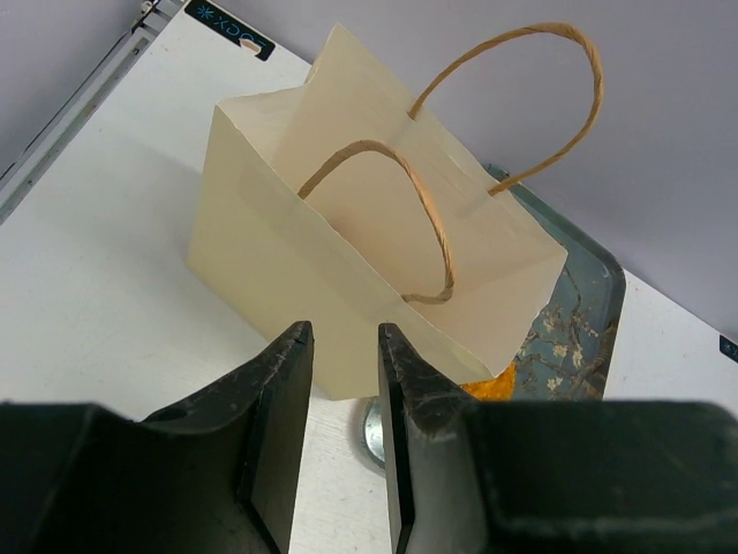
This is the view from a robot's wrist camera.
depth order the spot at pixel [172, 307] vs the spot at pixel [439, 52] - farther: the spot at pixel [439, 52]
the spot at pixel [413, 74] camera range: 57 cm
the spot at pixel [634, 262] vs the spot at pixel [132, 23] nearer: the spot at pixel [132, 23]
